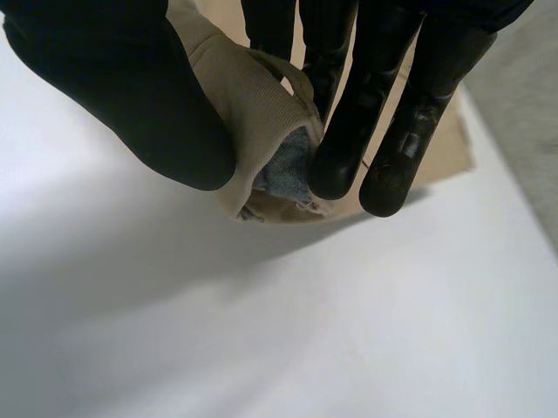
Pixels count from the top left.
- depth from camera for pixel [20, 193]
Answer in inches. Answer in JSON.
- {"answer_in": 6.3}
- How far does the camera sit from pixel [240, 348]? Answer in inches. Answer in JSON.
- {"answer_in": 7.6}
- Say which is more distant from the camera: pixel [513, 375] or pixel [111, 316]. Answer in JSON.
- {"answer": "pixel [513, 375]"}
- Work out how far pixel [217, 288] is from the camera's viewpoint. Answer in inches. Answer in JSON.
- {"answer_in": 7.8}
